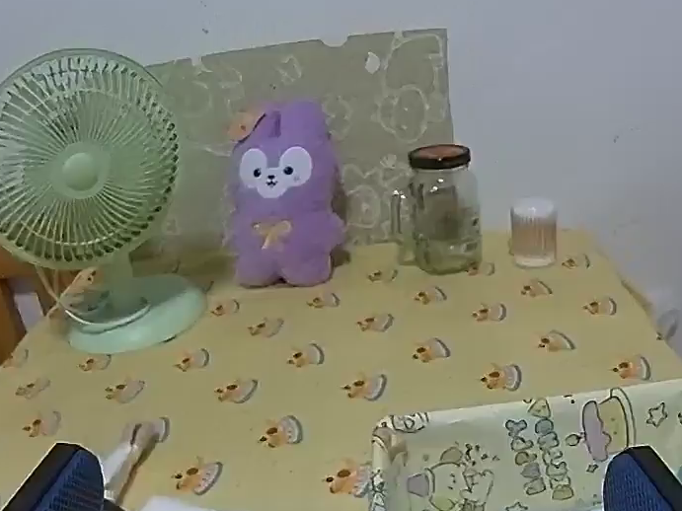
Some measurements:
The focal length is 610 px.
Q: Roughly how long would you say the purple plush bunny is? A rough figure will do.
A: 22 cm
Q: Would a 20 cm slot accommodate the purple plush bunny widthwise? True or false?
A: true
